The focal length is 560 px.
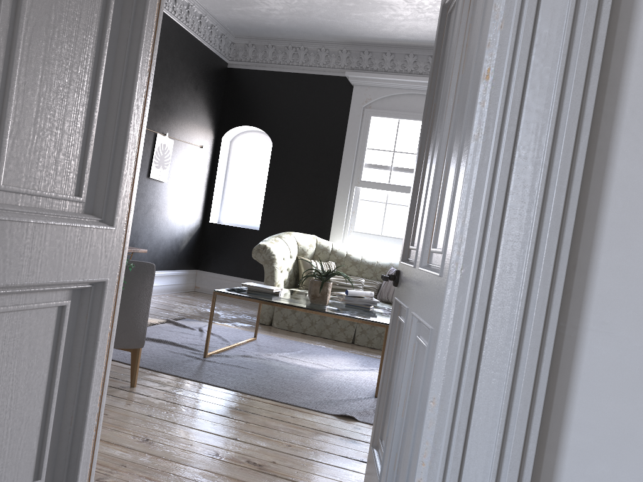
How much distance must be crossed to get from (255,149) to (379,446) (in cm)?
687

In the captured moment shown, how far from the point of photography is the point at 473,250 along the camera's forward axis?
85 centimetres

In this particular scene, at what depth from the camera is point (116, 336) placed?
133 inches

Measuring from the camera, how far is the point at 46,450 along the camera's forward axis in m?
1.65

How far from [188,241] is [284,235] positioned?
188 centimetres

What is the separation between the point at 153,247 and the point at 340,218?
101 inches

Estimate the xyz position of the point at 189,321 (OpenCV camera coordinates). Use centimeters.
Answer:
(-142, 74, 602)

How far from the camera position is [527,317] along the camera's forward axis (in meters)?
0.80

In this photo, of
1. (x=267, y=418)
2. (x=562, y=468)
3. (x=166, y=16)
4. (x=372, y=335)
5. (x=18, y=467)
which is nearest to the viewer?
(x=562, y=468)

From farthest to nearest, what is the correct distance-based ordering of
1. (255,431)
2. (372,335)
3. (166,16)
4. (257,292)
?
1. (166,16)
2. (372,335)
3. (257,292)
4. (255,431)

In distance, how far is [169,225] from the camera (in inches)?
301

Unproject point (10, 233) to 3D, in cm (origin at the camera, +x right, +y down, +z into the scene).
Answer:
(-76, -5, 135)

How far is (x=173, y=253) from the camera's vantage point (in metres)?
7.86

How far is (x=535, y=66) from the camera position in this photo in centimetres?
82

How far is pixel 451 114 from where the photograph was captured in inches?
78.1

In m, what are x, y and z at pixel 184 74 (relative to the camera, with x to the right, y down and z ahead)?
(-1.82, -2.36, 7.41)

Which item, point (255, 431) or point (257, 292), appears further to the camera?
point (257, 292)

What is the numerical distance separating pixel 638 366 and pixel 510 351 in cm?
18

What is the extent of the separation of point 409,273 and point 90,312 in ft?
3.94

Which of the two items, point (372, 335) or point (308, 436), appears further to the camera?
point (372, 335)

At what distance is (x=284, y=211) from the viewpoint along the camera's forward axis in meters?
8.23

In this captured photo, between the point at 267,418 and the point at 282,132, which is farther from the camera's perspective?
the point at 282,132

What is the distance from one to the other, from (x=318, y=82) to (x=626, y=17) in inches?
300
